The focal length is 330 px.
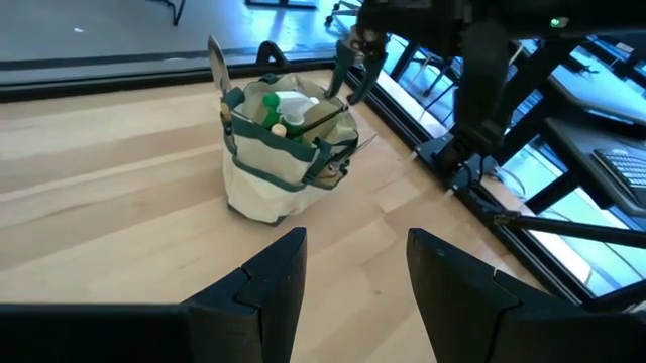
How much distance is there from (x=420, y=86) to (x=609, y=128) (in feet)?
5.990

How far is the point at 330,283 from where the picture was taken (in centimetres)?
43.7

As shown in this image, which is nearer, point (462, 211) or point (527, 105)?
point (462, 211)

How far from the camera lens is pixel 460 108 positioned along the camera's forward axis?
220 millimetres

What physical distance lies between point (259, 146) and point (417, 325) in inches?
12.57

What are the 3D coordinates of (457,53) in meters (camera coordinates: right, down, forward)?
(0.101, -0.100, 0.248)

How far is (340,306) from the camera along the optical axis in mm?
422

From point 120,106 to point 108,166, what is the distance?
0.398ft

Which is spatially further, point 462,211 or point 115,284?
point 462,211

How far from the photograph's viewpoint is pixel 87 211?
1.240ft

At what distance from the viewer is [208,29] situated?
229.2 cm

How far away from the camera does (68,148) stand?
41.7 cm

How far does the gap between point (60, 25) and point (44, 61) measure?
1.103 ft

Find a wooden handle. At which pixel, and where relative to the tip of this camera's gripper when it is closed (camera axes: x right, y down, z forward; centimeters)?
(279, 130), offset (-6.1, -7.8, 24.8)

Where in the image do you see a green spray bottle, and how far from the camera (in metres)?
(271,104), 0.380 metres

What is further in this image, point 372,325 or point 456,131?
point 456,131

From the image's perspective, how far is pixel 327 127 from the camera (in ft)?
1.333

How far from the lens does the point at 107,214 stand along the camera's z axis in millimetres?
384

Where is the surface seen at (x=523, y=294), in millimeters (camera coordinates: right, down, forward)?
(39, 22, 63)
